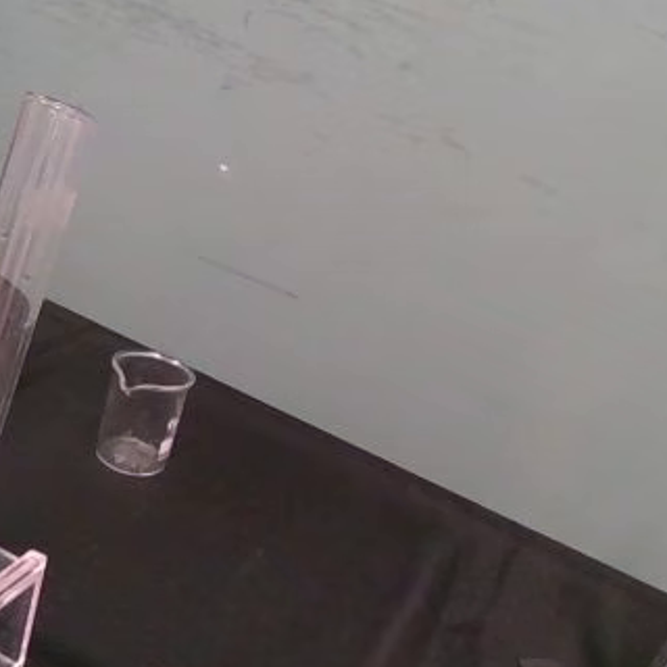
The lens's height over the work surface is 229 mm.
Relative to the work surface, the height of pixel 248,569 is 0 mm.
